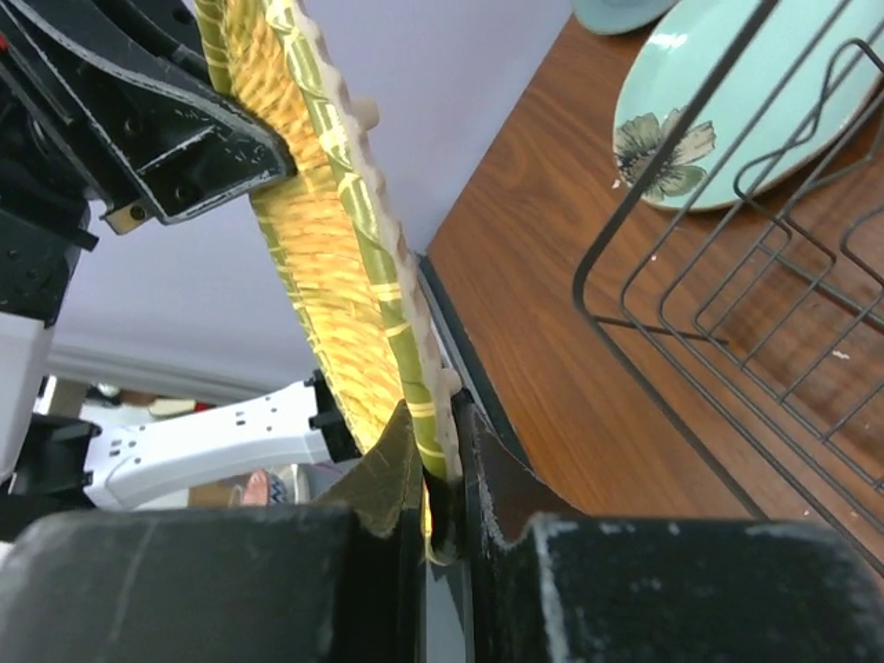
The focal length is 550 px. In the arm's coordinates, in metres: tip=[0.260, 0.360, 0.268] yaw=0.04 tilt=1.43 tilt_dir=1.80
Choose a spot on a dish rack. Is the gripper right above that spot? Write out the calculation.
Dish rack: at (756, 296)
Where the gripper would land: (829, 499)
Gap right in the image ≈ -0.006 m
Gap up in the image ≈ 0.127 m
Image right, in the arm's axes = (cos(yaw), sin(yaw)) = (cos(0.04), sin(0.04)) = (0.999, 0.040)
Image up, in the arm's axes = (-sin(yaw), cos(yaw)) = (-0.040, 0.999)
Move = gap right × image right + gap up × image up = -0.006 × (0.999, 0.040) + 0.127 × (-0.040, 0.999) = (-0.011, 0.127) m
New position = tip + move = (0.260, 0.360) + (-0.011, 0.127) = (0.249, 0.487) m
Length of the move = √((-0.011)² + 0.127²) = 0.127 m
Lined up (within 0.02 m)? 0.127 ≥ 0.02, so no
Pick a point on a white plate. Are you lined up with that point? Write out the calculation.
White plate: at (677, 58)
Where the gripper would land: (829, 499)
Gap right in the image ≈ -0.004 m
Gap up in the image ≈ 0.338 m
Image right, in the arm's axes = (cos(yaw), sin(yaw)) = (cos(0.04), sin(0.04)) = (0.999, 0.040)
Image up, in the arm's axes = (-sin(yaw), cos(yaw)) = (-0.040, 0.999)
Move = gap right × image right + gap up × image up = -0.004 × (0.999, 0.040) + 0.338 × (-0.040, 0.999) = (-0.018, 0.338) m
New position = tip + move = (0.260, 0.360) + (-0.018, 0.338) = (0.242, 0.698) m
Length of the move = √((-0.018)² + 0.338²) = 0.338 m
Lined up (within 0.02 m)? 0.338 ≥ 0.02, so no
